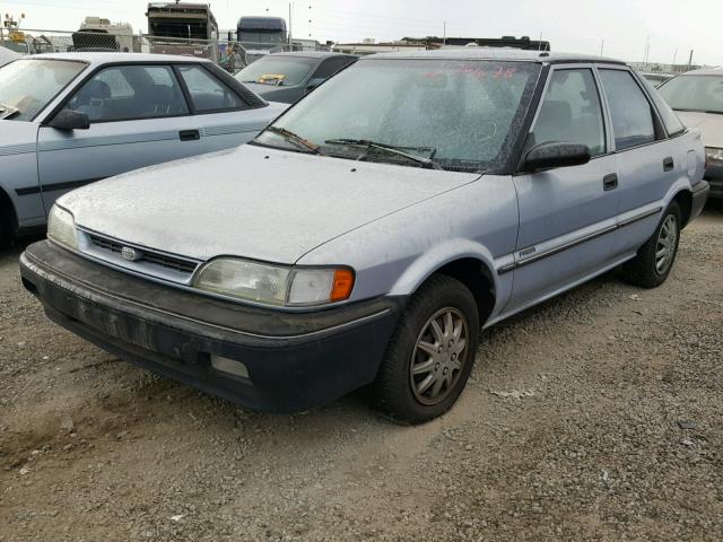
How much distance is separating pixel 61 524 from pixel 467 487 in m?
1.47

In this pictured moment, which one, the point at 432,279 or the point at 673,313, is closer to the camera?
the point at 432,279

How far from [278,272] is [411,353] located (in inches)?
27.6

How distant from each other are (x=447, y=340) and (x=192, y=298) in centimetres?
112

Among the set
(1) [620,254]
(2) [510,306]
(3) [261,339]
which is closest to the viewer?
(3) [261,339]

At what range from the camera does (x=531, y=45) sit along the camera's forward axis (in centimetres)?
873

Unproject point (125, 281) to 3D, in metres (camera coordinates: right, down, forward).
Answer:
(-0.95, 0.04, 2.73)

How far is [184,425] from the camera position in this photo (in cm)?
294

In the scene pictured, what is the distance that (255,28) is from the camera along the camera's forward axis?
24406 millimetres

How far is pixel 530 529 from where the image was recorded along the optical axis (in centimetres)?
239

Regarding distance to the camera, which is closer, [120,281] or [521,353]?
[120,281]

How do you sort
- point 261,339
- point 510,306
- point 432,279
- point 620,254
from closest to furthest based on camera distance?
point 261,339 < point 432,279 < point 510,306 < point 620,254

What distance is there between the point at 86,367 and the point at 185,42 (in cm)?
1493

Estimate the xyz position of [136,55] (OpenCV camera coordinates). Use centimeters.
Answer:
(-193, -184, 578)

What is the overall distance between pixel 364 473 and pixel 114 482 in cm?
95

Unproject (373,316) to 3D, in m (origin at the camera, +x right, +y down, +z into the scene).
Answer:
(0.04, 0.17, 2.53)

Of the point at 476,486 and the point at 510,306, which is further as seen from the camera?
the point at 510,306

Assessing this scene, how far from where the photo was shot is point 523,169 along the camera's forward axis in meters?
3.24

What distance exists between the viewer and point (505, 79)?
11.5 ft

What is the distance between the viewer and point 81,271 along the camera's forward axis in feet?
9.46

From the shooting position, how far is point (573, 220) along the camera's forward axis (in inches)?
143

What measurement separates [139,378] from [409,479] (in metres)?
1.47

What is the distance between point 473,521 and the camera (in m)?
2.42
